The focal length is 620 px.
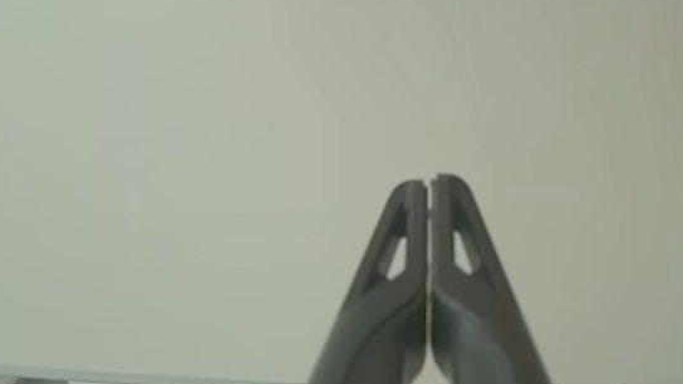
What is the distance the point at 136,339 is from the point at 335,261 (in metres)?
0.284

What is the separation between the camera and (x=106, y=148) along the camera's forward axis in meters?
0.637

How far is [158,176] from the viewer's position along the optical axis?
646mm

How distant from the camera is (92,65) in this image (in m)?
0.587

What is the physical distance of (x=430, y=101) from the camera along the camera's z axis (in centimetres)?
54.9

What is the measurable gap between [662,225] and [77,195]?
0.587m

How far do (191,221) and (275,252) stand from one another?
92 mm

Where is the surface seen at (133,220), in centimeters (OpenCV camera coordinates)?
(-21.3, 2.6, 68.4)

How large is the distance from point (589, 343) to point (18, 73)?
655 millimetres

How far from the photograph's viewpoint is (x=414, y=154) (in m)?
0.587

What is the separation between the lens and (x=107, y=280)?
0.740 meters

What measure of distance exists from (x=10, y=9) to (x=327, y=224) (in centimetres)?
35.1

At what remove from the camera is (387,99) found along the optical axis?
0.556m

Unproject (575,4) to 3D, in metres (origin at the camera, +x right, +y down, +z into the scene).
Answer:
(0.192, -0.153, 0.476)

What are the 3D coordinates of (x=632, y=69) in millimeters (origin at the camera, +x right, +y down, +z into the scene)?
(249, -103, 499)

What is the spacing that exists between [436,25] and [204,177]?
0.916 ft

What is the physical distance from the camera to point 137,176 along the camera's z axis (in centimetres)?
65.1

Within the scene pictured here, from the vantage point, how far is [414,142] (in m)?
0.576
